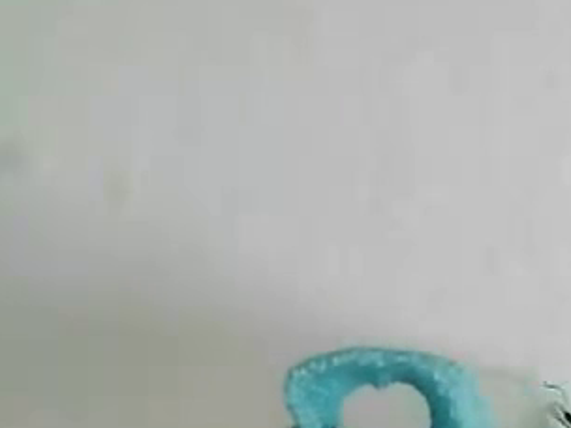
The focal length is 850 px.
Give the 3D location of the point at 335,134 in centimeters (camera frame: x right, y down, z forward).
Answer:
(1.8, -2.8, 30.4)

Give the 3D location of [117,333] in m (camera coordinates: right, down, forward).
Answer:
(-0.059, 0.042, 0.303)

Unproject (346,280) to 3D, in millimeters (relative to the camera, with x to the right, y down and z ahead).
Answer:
(21, 23, 287)

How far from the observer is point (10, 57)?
1.121 feet

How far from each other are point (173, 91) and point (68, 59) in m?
0.04

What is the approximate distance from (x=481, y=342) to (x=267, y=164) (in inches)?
3.92

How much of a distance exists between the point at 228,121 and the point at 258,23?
1.53 inches

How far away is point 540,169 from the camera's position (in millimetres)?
281

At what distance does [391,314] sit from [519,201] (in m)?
0.06

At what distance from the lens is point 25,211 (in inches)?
12.74

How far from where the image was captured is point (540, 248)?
0.27 metres

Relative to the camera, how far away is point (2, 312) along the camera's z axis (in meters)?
0.32

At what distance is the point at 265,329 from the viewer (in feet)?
0.95

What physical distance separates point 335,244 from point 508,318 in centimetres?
6.4

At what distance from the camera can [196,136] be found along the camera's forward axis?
1.037 feet

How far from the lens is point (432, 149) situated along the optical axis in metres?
0.29

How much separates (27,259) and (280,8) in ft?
0.43

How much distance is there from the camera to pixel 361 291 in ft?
0.93
